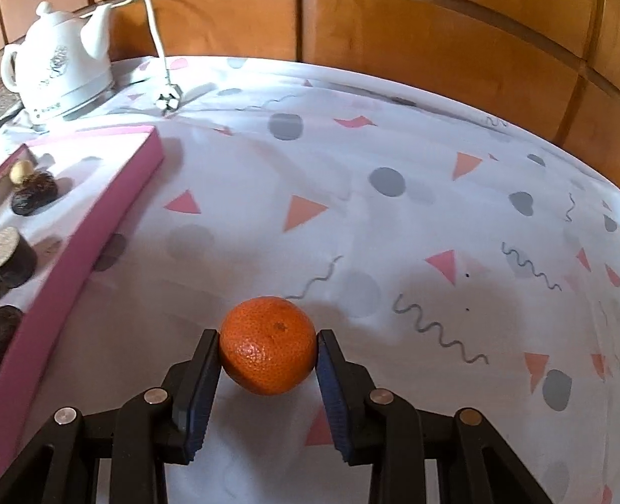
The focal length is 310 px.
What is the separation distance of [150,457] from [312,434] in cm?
8.4

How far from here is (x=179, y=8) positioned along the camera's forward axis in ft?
1.03

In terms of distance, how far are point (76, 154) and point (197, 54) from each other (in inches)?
10.17

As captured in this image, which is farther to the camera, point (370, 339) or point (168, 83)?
point (168, 83)

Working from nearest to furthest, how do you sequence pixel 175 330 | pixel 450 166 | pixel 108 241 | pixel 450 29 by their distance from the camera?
1. pixel 175 330
2. pixel 108 241
3. pixel 450 166
4. pixel 450 29

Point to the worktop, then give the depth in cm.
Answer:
[399,206], 22.5 cm

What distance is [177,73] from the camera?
349 mm

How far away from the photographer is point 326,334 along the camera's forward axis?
113 mm

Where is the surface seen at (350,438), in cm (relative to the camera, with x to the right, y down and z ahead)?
(1.2, 4.7, 6.8)

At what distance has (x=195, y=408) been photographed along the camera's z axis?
0.07 m

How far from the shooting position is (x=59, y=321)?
0.12m

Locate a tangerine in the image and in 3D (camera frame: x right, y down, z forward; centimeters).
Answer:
[268,345], at (-1.4, 3.2, 10.2)

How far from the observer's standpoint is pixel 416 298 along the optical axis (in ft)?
0.57

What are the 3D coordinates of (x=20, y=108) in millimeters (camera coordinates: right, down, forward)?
(-585, -310, 371)

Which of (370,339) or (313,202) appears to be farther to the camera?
(313,202)

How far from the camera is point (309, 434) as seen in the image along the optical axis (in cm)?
11.8

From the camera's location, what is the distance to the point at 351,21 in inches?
11.89

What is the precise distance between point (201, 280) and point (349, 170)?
150mm

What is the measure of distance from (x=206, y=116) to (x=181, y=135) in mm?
38
